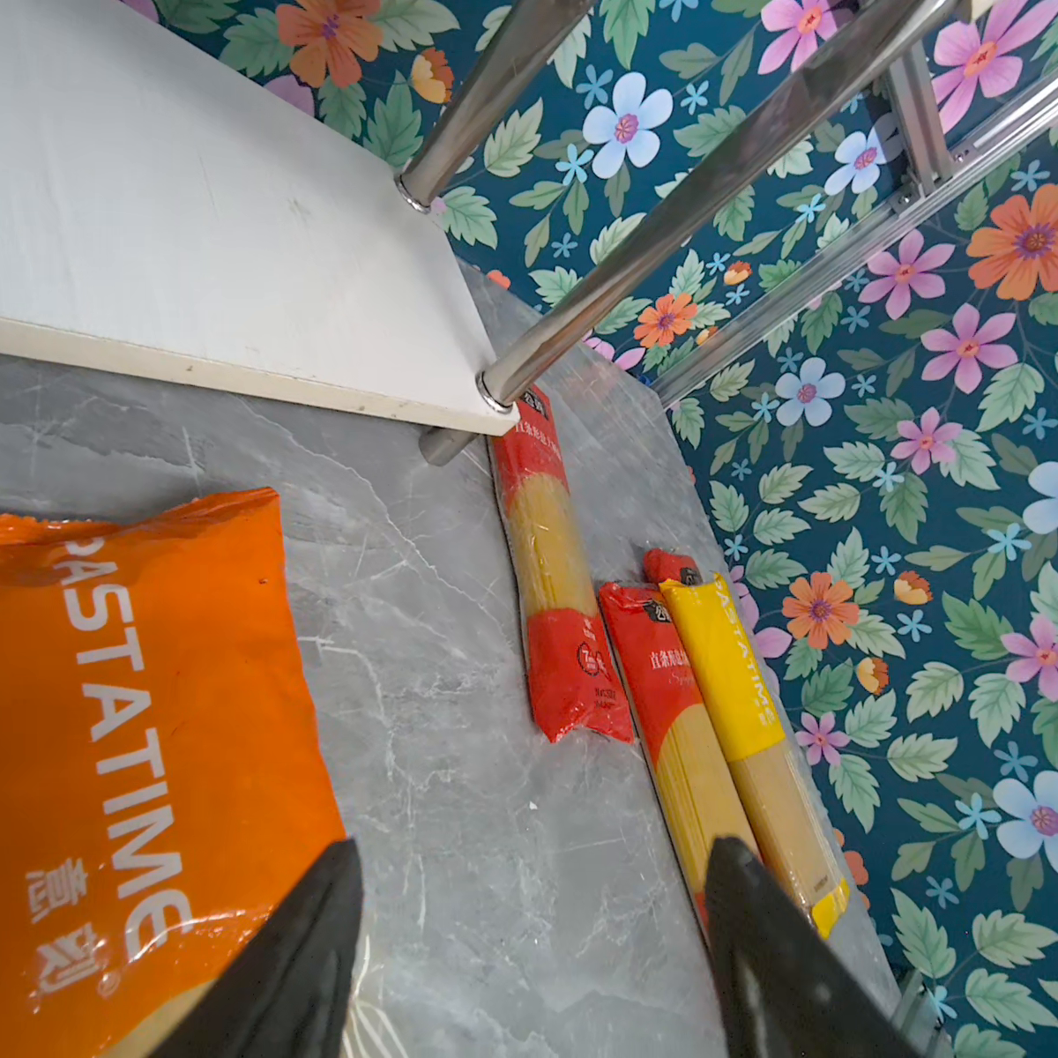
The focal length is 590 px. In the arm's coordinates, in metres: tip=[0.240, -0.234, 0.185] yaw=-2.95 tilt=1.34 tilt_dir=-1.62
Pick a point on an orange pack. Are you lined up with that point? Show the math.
Orange pack: at (31, 795)
Going straight down, the gripper lands at: (189, 992)
Error right in the picture: about -0.056 m
Error up in the picture: about 0.031 m
Picture right, in the arm's axes = (cos(yaw), sin(yaw)) = (cos(-2.95), sin(-2.95)) = (-0.982, -0.190)
Picture up, in the arm's axes = (-sin(yaw), cos(yaw)) = (0.190, -0.982)
Move = error right * picture right + error up * picture up = -0.056 * (-0.982, -0.190) + 0.031 * (0.190, -0.982) = (0.061, -0.020) m
New position = tip + move = (0.240, -0.234) + (0.061, -0.020) = (0.301, -0.254) m
Distance to move = sqrt(0.061^2 + (-0.020)^2) = 0.064 m
Lined up (within 0.02 m)? 0.064 >= 0.02, so no
